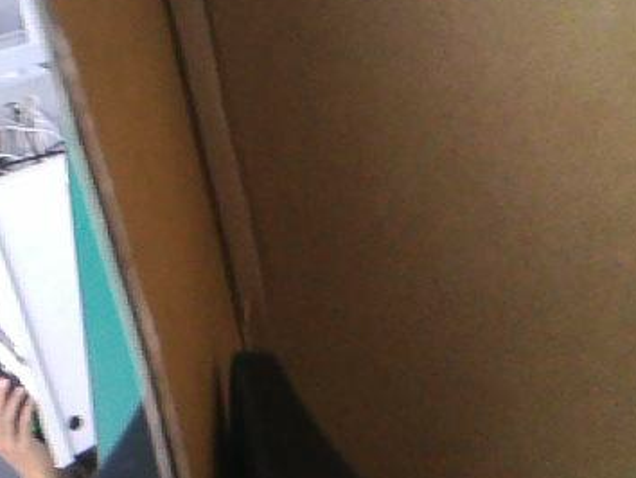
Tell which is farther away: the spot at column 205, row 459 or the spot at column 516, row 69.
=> The more distant is the spot at column 516, row 69.
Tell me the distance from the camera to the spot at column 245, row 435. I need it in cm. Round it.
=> Somewhere near 10 cm.
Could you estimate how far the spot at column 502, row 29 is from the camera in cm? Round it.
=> Roughly 14 cm.
